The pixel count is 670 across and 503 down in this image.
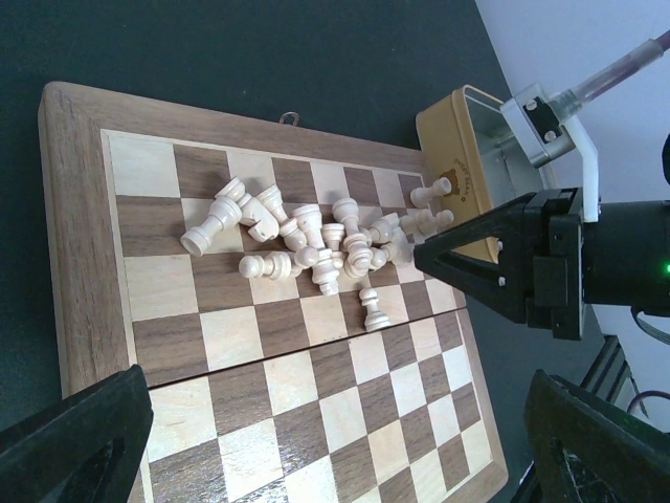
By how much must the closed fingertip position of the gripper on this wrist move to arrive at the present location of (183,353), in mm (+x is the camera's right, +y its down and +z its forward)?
(-71, 13, 94)

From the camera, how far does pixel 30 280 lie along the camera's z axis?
17.9 cm

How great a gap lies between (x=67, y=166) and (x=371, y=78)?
0.29 m

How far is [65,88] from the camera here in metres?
0.19

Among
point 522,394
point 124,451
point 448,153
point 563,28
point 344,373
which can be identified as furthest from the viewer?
point 563,28

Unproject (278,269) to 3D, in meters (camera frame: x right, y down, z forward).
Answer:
(-0.031, 0.008, 0.223)

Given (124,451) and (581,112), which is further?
(581,112)

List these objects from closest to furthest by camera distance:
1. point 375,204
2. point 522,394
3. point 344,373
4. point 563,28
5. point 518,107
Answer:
1. point 518,107
2. point 344,373
3. point 375,204
4. point 522,394
5. point 563,28

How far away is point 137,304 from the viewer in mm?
182

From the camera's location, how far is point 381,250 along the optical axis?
0.904 feet

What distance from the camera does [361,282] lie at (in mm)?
276

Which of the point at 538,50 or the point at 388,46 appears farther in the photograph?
the point at 538,50

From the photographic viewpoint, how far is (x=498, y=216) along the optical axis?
9.14 inches

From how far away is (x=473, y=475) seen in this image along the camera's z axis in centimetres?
30.4

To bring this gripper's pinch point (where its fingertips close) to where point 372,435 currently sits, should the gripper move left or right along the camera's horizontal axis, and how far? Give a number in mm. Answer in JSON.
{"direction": "right", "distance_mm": 21}

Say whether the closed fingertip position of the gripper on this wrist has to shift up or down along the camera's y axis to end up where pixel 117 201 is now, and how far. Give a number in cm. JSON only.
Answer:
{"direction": "up", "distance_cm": 5.7}

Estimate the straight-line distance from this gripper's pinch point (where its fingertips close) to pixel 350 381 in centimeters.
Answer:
15.9

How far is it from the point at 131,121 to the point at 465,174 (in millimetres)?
285

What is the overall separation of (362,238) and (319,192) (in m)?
0.05

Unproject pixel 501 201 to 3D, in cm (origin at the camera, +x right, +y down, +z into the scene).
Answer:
(20.3, -6.5, 50.4)

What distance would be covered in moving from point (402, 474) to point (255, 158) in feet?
0.71

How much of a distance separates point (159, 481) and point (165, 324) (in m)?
0.07

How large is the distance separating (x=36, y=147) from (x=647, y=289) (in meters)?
0.30

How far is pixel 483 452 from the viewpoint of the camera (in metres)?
0.32

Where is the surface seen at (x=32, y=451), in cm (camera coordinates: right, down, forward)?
(-4.5, 2.9, 6.1)

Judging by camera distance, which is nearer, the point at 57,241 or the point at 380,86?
the point at 57,241

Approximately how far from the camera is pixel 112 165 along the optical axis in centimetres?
19.1
